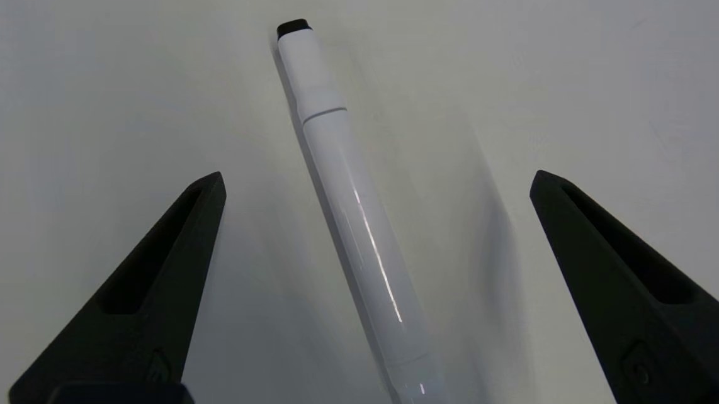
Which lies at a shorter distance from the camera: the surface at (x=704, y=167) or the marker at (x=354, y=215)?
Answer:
The marker at (x=354, y=215)
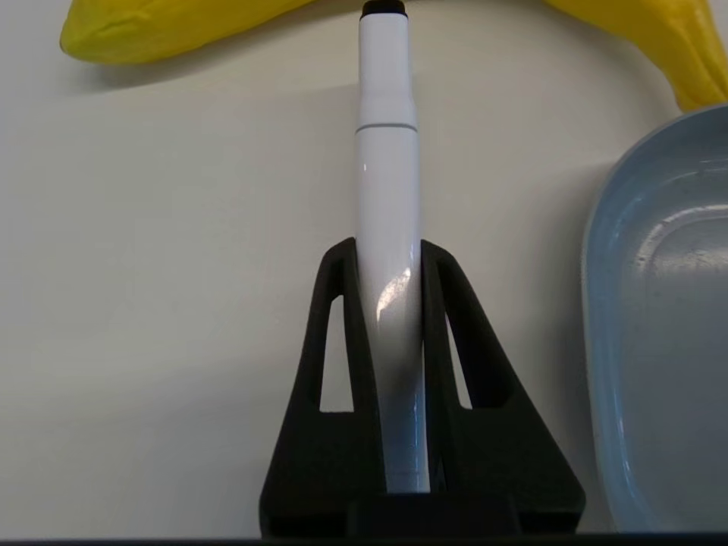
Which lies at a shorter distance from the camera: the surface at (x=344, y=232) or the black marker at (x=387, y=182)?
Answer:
The black marker at (x=387, y=182)
